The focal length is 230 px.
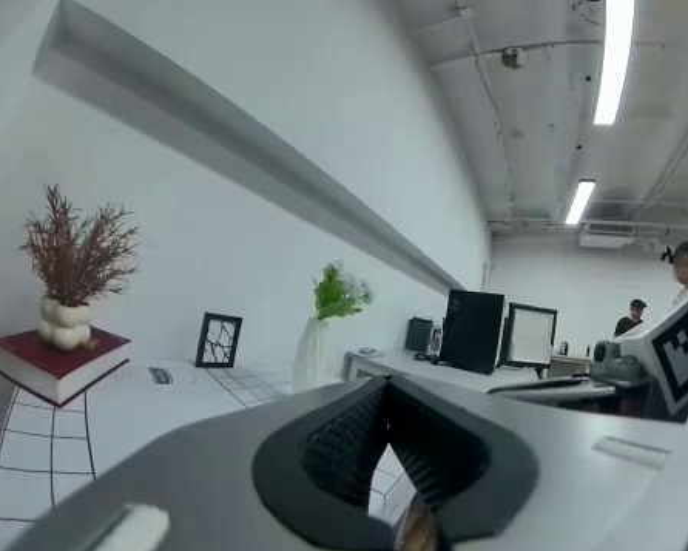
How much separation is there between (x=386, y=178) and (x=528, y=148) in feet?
8.049

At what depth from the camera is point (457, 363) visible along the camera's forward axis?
4.214 ft

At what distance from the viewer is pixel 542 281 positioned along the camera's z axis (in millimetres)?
3229

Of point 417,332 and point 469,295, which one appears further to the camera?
point 417,332

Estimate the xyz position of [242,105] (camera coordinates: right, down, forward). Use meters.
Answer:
(-0.306, -0.473, 0.566)

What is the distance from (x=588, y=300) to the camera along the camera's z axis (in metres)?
2.685

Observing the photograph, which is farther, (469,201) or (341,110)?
(469,201)

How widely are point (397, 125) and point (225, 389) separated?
1395 millimetres

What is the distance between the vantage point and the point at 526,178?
2.528 m

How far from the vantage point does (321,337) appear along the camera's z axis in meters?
0.526

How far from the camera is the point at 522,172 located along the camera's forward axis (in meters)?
2.461

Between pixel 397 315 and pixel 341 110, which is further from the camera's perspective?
pixel 397 315

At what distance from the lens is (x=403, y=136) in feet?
3.933

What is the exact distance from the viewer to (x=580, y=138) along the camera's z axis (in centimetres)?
153.9

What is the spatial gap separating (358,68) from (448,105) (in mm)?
1475

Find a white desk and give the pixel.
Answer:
(414, 366)

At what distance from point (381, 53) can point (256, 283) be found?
1346mm

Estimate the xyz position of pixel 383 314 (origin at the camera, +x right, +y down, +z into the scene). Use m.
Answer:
(0.246, 0.249, 1.466)
